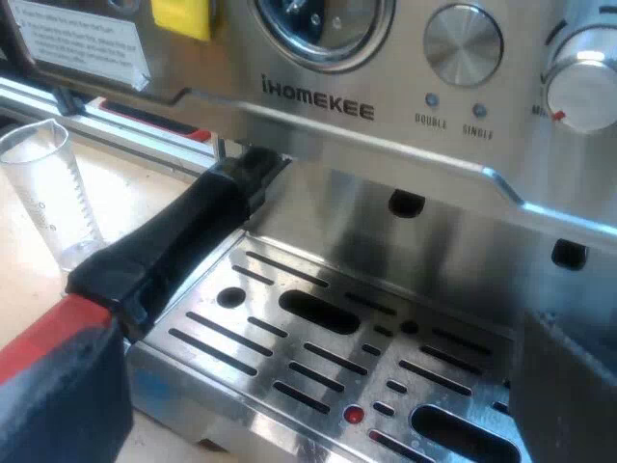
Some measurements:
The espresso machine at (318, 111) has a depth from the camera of 18.0 cm.
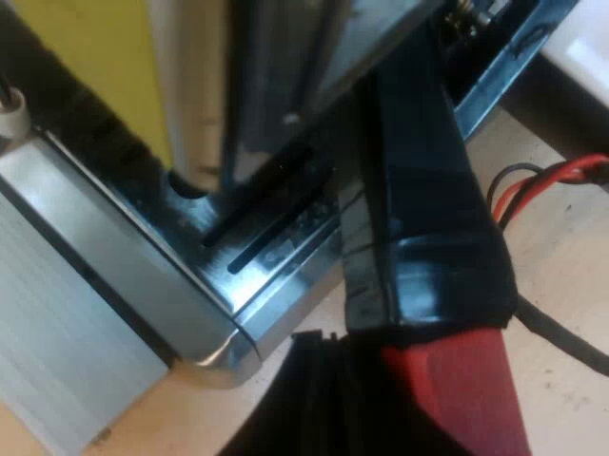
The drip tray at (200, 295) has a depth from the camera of 23.0 cm.
